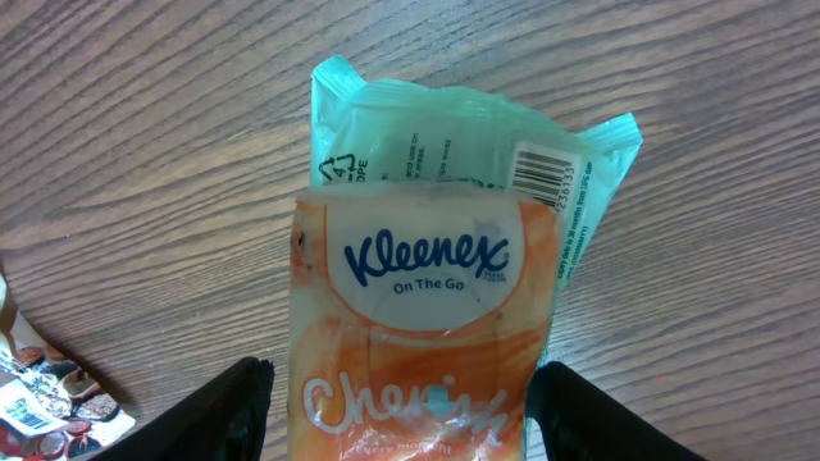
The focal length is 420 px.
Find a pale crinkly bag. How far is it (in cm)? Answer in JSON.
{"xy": [426, 256], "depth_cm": 7.6}
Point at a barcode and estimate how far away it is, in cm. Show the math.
Location: (545, 170)
Edge pixels: (513, 170), (571, 184)
Apparent size = sqrt((571 - 513)**2 + (184 - 170)**2) = 60 px
Physical size ~ 1.4 cm
Distance = focal length * physical size / apparent size = 420 * 1.4 / 60 = 9.8 cm
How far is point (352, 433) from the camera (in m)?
0.087
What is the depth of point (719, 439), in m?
0.231
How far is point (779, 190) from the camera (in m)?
0.189
